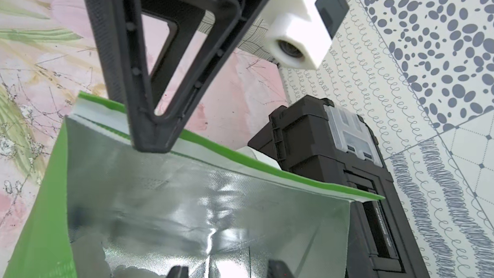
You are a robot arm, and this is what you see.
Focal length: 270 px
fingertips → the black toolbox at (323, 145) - 35.2 centimeters
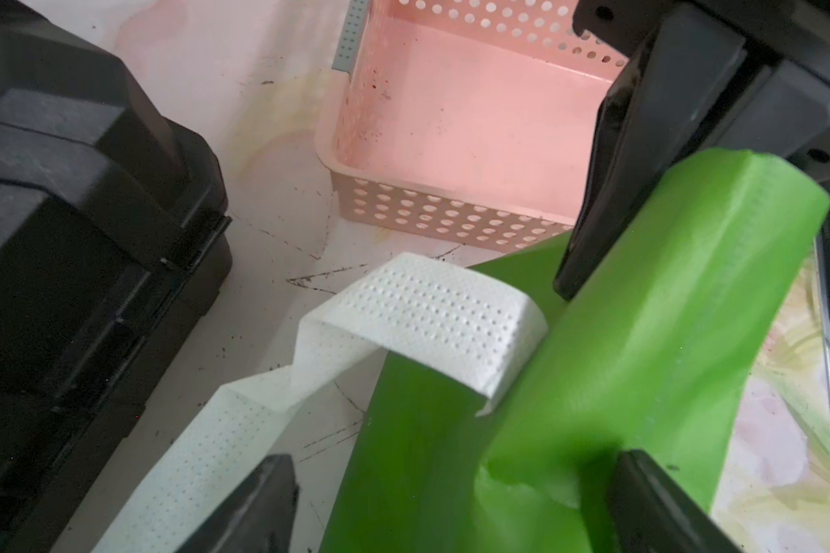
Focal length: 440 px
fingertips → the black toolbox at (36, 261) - 13.8 centimeters
